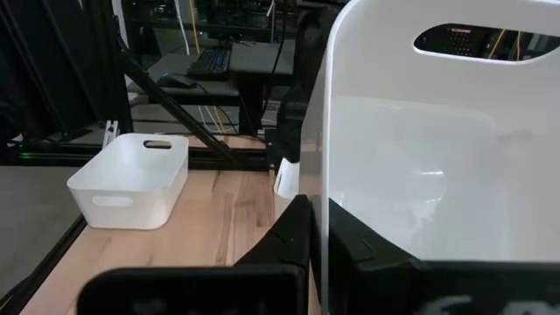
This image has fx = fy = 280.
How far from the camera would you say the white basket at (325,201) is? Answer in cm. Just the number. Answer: 8.0
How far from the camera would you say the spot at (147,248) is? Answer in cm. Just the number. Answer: 42.4
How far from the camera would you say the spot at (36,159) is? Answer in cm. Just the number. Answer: 59.9
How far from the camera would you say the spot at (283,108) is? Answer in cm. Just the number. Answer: 58.7
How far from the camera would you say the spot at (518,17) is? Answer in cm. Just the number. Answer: 13.4
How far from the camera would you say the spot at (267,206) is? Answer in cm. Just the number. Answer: 54.2
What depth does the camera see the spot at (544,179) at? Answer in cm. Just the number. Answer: 17.9
